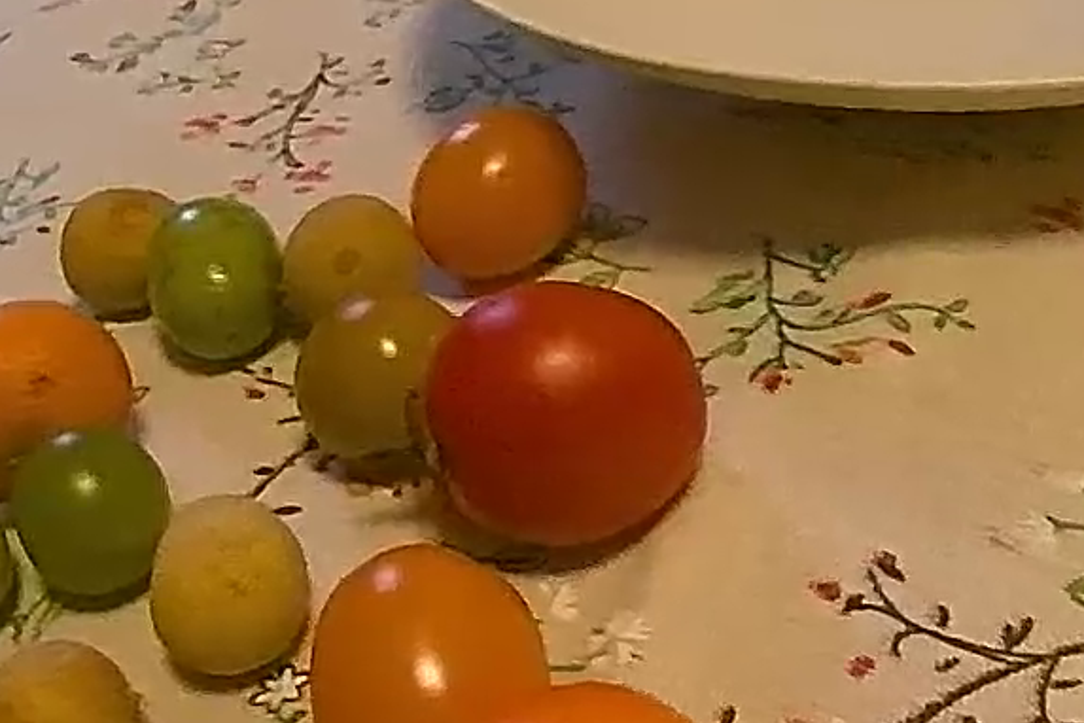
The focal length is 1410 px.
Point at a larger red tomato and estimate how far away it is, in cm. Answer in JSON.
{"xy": [568, 413], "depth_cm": 19.2}
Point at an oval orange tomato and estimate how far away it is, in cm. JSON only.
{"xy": [426, 678], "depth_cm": 17.0}
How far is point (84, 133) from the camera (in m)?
0.33
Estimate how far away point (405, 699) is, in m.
0.17
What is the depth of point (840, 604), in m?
0.19
